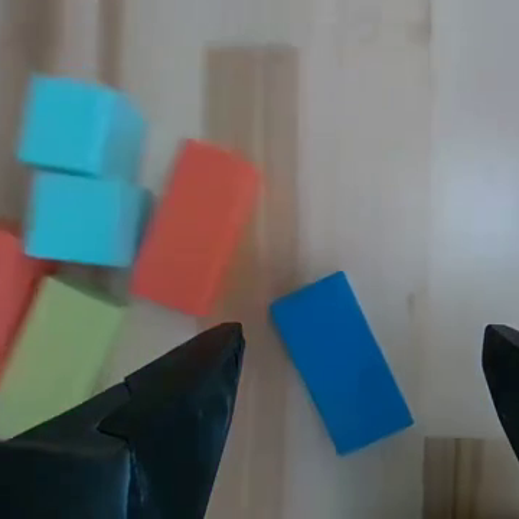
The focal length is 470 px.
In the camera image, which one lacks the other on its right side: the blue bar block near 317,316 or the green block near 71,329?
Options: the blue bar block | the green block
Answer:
the blue bar block
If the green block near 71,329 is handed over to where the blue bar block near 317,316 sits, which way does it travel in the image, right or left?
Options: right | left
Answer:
right
